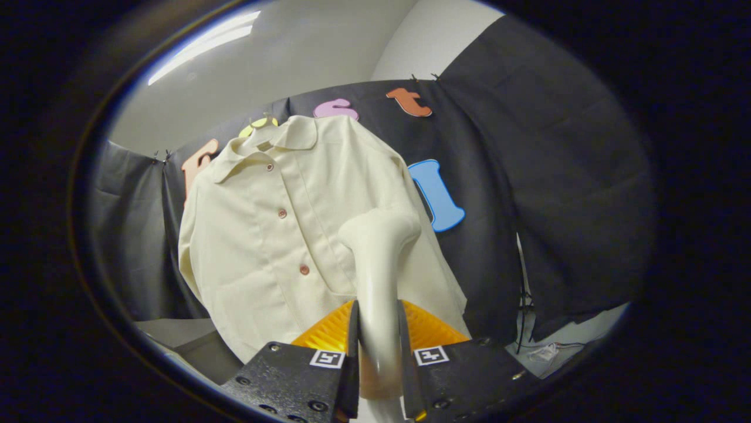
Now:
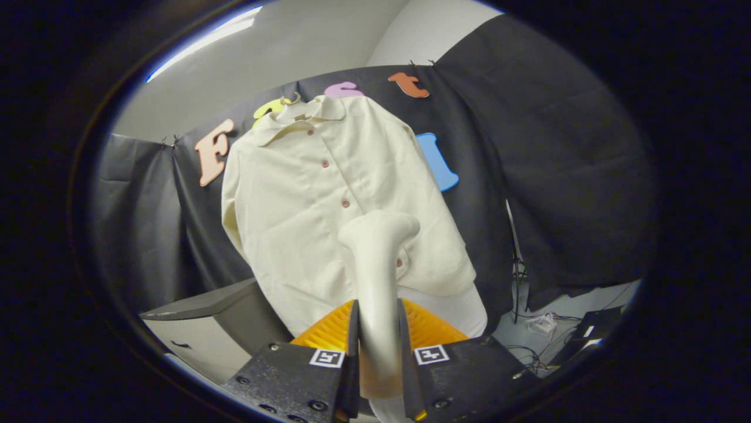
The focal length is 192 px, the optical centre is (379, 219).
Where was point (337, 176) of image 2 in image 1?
[295, 231]
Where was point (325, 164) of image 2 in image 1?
[282, 214]
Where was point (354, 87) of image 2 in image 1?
[348, 105]
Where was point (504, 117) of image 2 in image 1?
[516, 138]
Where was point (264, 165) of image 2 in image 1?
[218, 207]
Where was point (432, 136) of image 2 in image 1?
[434, 163]
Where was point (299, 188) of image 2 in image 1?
[251, 243]
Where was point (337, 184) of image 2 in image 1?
[294, 241]
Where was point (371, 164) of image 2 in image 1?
[342, 211]
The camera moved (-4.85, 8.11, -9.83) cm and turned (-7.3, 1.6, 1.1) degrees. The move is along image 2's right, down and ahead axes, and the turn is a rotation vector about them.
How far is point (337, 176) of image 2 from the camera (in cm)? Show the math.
In image 1: (295, 231)
Lens distortion: too large to triangulate
Estimated depth ≈ 35.8 cm
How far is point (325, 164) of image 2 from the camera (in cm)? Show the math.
In image 1: (282, 214)
Lens distortion: too large to triangulate
Estimated depth ≈ 35.8 cm
